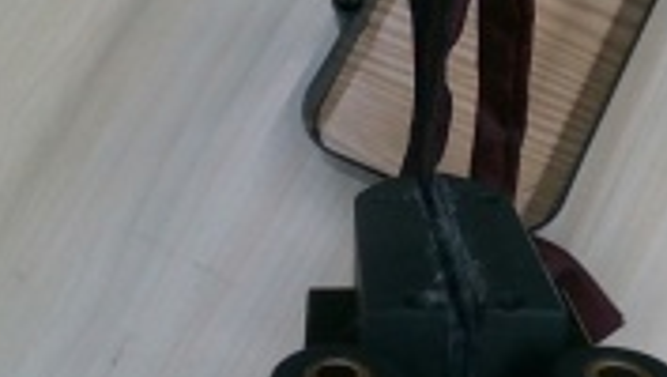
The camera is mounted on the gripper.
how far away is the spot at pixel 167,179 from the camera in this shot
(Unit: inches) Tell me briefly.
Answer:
12.9 inches, roughly.
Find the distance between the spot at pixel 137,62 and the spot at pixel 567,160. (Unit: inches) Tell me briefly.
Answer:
Around 6.9 inches, point to point.
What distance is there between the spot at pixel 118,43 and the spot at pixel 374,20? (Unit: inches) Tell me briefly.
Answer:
Somewhere around 4.2 inches.
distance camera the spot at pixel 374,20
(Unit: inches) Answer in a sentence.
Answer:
I'd say 12.6 inches.
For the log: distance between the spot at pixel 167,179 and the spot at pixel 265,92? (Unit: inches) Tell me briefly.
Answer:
Approximately 2.0 inches.
